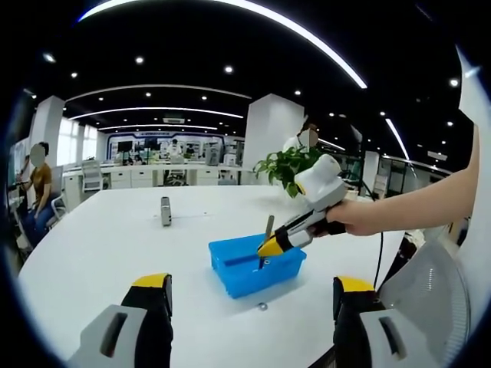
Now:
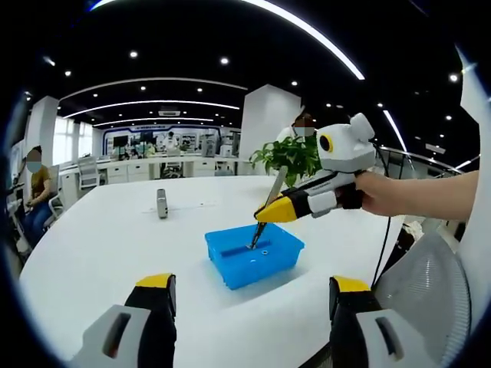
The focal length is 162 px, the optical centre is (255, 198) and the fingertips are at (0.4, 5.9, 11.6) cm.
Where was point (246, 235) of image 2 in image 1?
[249, 245]
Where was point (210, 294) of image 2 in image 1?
[213, 301]
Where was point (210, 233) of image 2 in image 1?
[214, 242]
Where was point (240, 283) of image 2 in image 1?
[242, 292]
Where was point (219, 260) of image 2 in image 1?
[222, 269]
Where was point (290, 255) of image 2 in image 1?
[292, 266]
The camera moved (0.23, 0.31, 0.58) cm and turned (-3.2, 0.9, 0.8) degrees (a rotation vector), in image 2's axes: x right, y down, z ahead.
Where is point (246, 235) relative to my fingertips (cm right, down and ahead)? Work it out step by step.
Match in image 1: (249, 245)
Lens distortion: small
With the camera's turn undone = (249, 245) rotated by (3.2, -0.9, -0.8) degrees = (247, 235)
Parallax in x = 247 - 246 = 1 px, too small to triangulate
Depth ~ 35.1 cm
Right of the camera ~ -1.8 cm
Down from the camera ~ 8.2 cm
Offset = (right, down, depth) - fingertips = (-1.8, 8.2, 35.1) - (0.4, 5.9, 11.6) = (-2.2, 2.3, 23.5) cm
Would the fingertips close on that exact spot? no
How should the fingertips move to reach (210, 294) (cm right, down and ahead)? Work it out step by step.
Match in image 1: (213, 301)
Lens distortion: too large to triangulate
Depth ~ 22.1 cm
Right of the camera ~ -7.1 cm
Down from the camera ~ 15.3 cm
Offset = (right, down, depth) - fingertips = (-7.1, 15.3, 22.1) - (0.4, 5.9, 11.6) = (-7.5, 9.4, 10.5) cm
Would the fingertips close on that exact spot? no
